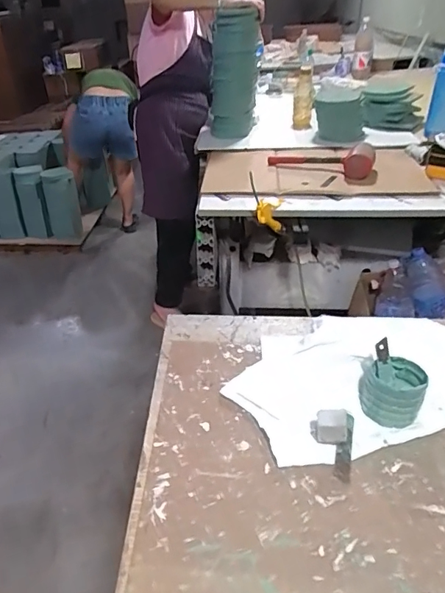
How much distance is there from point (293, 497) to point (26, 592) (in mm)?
1140

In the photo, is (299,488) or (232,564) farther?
(299,488)

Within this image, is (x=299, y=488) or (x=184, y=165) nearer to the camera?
(x=299, y=488)

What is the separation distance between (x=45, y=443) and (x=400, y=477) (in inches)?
57.52

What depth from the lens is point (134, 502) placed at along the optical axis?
1.644ft

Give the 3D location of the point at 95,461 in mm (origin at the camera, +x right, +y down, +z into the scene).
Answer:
(-447, 576, 1539)

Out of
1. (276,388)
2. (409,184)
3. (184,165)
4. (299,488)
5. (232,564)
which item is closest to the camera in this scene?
(232,564)

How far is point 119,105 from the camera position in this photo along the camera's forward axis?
2.628 meters

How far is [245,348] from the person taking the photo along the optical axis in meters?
0.723

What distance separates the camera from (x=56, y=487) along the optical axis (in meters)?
1.497

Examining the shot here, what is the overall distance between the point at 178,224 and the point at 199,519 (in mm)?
1745

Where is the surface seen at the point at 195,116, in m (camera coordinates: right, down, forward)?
(-0.118, -0.744, 1.862)

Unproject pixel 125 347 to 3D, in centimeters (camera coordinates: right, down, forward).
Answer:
(-44.2, 23.1, 200.1)

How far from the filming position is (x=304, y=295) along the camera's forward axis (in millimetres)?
1753

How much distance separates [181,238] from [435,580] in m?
1.861

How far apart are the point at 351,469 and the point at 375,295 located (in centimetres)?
120.7

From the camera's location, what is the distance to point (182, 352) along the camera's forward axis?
0.713m

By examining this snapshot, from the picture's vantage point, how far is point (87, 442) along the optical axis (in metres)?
1.624

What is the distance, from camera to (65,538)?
134.3 centimetres

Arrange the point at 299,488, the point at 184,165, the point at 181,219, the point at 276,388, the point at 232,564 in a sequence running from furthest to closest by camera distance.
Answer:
1. the point at 181,219
2. the point at 184,165
3. the point at 276,388
4. the point at 299,488
5. the point at 232,564

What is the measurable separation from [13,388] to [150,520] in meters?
1.752

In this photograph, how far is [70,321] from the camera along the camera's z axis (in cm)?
239.5

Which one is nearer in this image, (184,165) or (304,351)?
(304,351)
